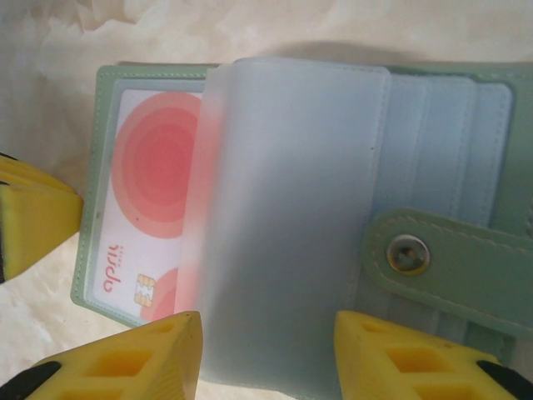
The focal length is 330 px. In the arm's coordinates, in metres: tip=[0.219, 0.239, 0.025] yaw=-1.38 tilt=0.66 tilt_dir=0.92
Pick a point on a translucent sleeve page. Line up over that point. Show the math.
Translucent sleeve page: at (283, 233)
Where the gripper would land: (272, 325)
Error right in the image: about 0.004 m
Error up in the image: about 0.028 m
Image right, in the arm's axes = (cos(yaw), sin(yaw)) = (cos(-1.38), sin(-1.38)) = (0.190, -0.982)
Image up, in the arm's axes = (-sin(yaw), cos(yaw)) = (0.982, 0.190)
Move = error right * image right + error up * image up = 0.004 * (0.190, -0.982) + 0.028 * (0.982, 0.190) = (0.028, 0.001) m
New position = tip + move = (0.219, 0.239) + (0.028, 0.001) = (0.247, 0.240) m
Length of the move = sqrt(0.028^2 + 0.001^2) = 0.028 m
Lined up to begin with (within 0.02 m)? 0.028 >= 0.02, so no
